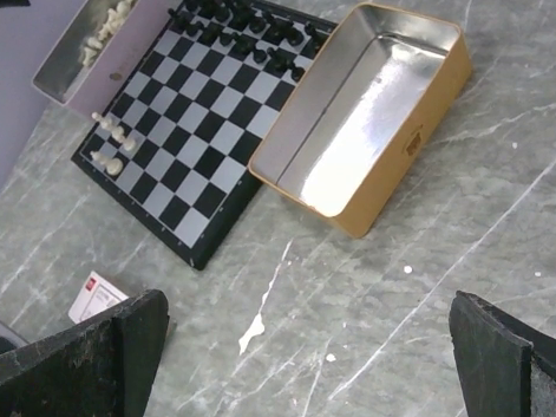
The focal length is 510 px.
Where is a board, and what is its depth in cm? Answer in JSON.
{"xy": [201, 98], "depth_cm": 57.0}
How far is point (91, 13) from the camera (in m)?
0.72
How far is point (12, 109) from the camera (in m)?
0.73
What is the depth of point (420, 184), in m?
0.43
